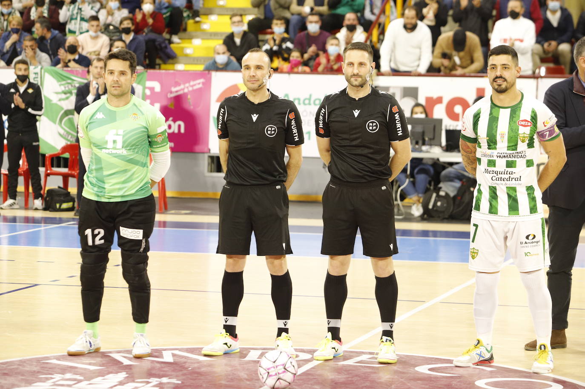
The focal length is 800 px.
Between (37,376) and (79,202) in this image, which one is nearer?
(37,376)

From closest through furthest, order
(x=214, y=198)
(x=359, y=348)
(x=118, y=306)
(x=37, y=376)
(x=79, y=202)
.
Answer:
1. (x=37, y=376)
2. (x=359, y=348)
3. (x=118, y=306)
4. (x=79, y=202)
5. (x=214, y=198)

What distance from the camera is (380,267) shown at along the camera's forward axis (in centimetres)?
598

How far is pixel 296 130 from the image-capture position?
6082 mm

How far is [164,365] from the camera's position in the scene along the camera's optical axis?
5578 millimetres

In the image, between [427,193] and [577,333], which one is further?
[427,193]

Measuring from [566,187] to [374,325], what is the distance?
2.01 m

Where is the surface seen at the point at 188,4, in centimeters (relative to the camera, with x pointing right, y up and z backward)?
(-273, 497, -2108)

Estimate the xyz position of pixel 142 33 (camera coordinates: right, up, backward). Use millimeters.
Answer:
(-3546, 3807, -19000)

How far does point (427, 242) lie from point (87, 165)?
7137 millimetres

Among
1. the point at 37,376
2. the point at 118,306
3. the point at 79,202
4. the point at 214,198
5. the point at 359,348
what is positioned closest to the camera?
the point at 37,376

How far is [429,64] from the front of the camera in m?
16.5

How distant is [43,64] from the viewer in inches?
718

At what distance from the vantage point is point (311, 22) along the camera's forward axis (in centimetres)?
1802

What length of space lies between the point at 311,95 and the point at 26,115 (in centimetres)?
553

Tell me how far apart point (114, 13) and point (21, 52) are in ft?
7.70

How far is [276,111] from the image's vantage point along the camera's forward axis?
600 centimetres

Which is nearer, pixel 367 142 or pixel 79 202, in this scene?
pixel 367 142

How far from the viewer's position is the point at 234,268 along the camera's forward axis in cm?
607

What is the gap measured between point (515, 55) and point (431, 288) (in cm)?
367

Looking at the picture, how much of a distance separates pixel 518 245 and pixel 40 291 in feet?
16.1

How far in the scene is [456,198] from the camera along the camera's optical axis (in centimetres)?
1464

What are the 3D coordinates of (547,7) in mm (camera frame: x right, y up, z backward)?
(5525, 4067, -17438)
